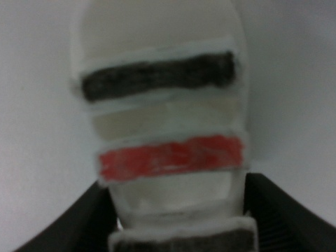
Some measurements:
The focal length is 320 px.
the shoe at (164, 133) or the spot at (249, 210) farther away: The spot at (249, 210).
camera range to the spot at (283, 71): 11.6 cm.
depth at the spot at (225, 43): 8.2 cm.
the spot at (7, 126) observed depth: 12.6 cm.
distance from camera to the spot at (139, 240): 8.4 cm.
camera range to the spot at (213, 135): 8.3 cm.
